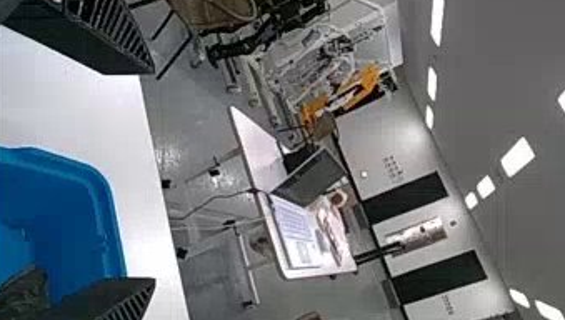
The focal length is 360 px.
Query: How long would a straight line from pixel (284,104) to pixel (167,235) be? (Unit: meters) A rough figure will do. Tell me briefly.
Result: Close to 5.2 m.
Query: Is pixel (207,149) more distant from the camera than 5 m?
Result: no
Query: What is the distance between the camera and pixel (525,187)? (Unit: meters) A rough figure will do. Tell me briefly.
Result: Pixel (525,187) sits about 4.8 m away.
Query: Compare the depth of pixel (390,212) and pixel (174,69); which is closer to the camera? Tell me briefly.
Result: It looks like pixel (174,69) is nearer.
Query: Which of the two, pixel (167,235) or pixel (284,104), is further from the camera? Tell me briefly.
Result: Looks like pixel (284,104).
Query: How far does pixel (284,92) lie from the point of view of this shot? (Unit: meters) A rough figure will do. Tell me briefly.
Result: Estimated at 5.7 m.
